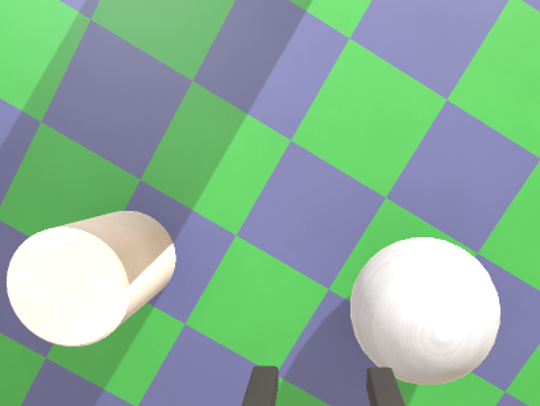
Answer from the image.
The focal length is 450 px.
How far off is point (133, 265) from the ball at pixel (424, 310)? Tell me briefly. approx 11.9 cm
Looking at this photo, would you say point (199, 173) is nearer to the camera than the cylinder at pixel (88, 276)? Return a boolean. False
Need depth of the ball at pixel (424, 310) from the camera. Tell me briefly. The depth is 16.9 cm.
